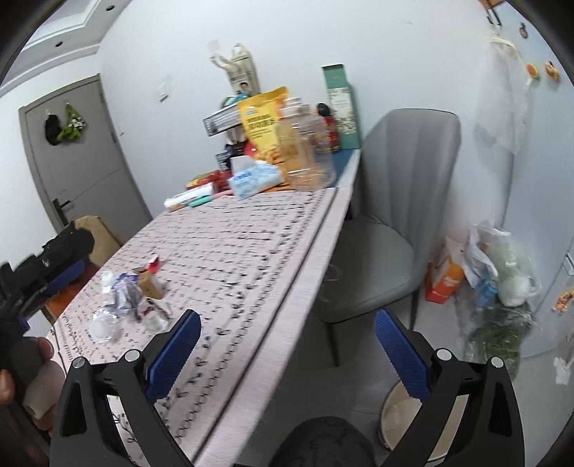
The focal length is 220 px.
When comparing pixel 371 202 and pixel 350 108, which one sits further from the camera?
pixel 371 202

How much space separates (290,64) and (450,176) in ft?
2.523

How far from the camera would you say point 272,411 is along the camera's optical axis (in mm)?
742

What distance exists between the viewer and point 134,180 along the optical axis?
5.260 ft

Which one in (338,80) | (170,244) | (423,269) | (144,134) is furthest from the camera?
(144,134)

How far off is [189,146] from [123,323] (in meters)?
1.199

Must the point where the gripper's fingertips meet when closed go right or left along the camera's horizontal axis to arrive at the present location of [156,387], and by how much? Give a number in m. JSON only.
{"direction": "left", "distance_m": 0.049}

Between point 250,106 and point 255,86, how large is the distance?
291 millimetres

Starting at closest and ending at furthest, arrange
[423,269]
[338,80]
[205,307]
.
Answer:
[205,307]
[423,269]
[338,80]

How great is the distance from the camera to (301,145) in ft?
1.512

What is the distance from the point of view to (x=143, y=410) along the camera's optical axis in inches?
1.55

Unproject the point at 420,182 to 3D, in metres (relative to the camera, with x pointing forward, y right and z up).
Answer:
(0.560, 0.406, 0.193)

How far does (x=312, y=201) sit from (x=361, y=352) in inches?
29.13

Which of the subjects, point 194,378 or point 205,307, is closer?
point 194,378

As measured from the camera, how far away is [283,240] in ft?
1.221

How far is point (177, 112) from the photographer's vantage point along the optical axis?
103.6 centimetres

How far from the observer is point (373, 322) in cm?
95.3

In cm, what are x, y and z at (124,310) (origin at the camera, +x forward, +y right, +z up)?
(27.0, -25.9, -10.1)

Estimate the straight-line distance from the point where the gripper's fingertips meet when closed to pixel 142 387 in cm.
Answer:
9.4

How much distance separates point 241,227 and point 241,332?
0.256 meters

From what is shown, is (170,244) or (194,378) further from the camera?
(170,244)

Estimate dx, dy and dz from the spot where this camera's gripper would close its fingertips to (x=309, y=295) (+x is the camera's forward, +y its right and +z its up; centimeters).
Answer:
(13.4, 2.6, -2.3)

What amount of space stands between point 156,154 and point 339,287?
1.523 m

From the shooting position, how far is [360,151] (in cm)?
77.4

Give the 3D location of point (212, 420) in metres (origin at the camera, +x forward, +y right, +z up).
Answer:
(0.153, -0.071, -0.166)

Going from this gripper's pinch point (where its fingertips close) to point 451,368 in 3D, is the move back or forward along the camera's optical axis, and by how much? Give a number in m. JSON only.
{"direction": "back", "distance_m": 0.076}

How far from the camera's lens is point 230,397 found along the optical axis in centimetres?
17.4
